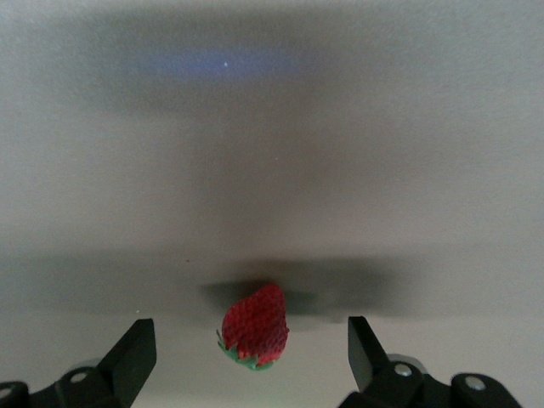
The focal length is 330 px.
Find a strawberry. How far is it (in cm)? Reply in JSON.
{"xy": [253, 331], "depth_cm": 14.8}
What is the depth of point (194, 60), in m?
0.113
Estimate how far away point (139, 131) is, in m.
0.127
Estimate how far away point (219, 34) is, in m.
0.107
